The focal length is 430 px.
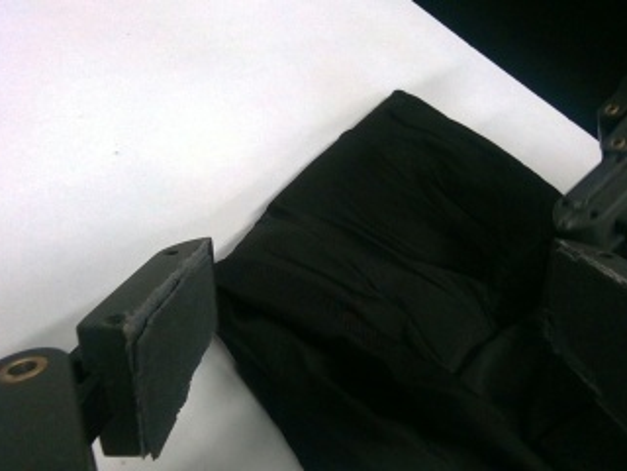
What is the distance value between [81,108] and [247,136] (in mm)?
64

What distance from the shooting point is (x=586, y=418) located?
0.16m

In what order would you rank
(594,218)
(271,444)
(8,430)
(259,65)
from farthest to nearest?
(259,65) → (594,218) → (271,444) → (8,430)

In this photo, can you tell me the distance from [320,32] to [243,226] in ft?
0.63

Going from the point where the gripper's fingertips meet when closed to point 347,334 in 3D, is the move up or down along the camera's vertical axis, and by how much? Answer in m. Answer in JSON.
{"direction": "down", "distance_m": 0.025}

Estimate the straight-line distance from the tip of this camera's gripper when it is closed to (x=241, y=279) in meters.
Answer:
0.04

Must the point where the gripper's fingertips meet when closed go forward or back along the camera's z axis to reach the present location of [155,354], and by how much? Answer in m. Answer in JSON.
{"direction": "back", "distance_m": 0.042}

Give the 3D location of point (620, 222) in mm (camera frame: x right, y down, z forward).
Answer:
(111, -5, 146)

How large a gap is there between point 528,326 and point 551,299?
107mm

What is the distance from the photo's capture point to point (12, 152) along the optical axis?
0.463ft

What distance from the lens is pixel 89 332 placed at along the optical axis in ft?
0.21

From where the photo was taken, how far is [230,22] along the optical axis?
245mm

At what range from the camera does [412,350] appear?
0.504 ft

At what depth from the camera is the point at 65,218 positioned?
5.29 inches

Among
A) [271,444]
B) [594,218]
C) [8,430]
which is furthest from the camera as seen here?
[594,218]

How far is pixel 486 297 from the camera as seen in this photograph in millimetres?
186

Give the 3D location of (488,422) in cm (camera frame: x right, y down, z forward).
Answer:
(6.0, 6.4, 14.0)

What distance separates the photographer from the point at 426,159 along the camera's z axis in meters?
0.23

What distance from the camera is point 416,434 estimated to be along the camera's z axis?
0.13 metres

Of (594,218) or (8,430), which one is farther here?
(594,218)

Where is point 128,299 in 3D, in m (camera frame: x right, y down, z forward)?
(-0.030, 0.010, 0.071)

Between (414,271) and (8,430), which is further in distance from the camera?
(414,271)

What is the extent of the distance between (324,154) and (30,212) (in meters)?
0.12

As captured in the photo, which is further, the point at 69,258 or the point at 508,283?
the point at 508,283

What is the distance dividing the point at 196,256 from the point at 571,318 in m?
0.08

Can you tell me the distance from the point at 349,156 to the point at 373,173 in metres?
0.01

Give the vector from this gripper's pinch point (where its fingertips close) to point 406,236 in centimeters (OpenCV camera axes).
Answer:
(2.5, -0.7, 7.8)
